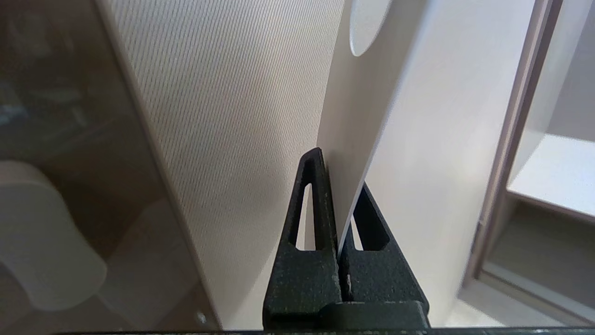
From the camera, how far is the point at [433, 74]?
Estimated at 31.0 cm.
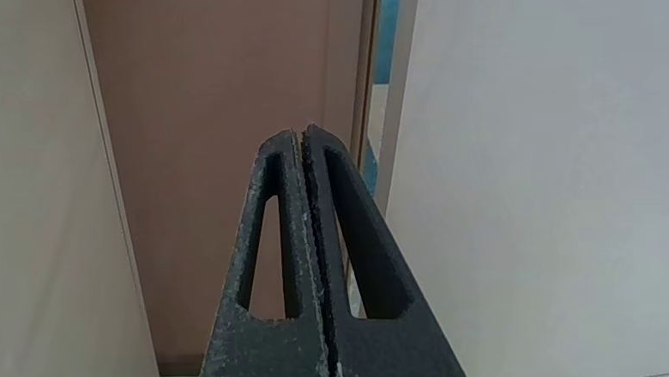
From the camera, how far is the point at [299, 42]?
Estimated at 64.7 cm.
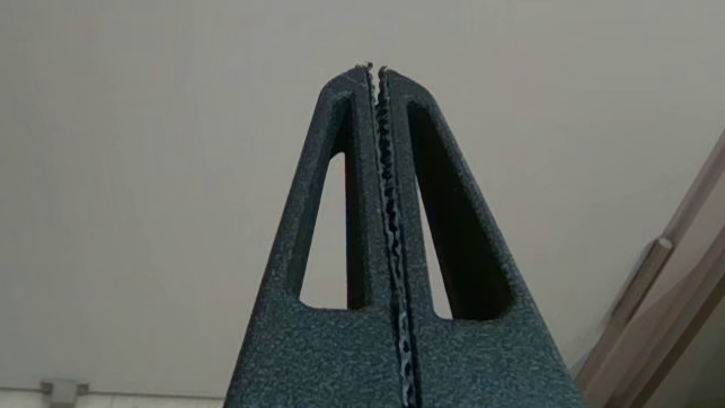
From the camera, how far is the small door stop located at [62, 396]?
Estimated at 79.0 cm.
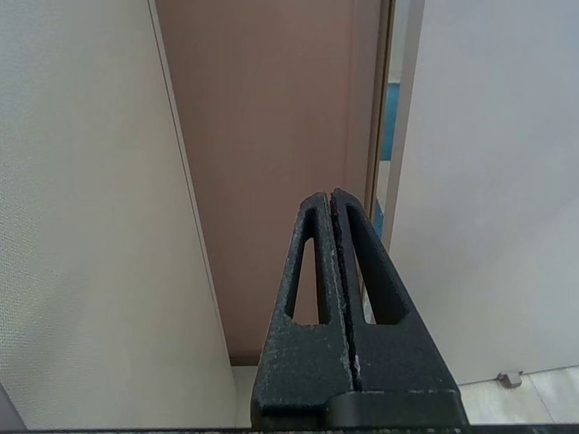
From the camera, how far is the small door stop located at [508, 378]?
Estimated at 82.0 cm.
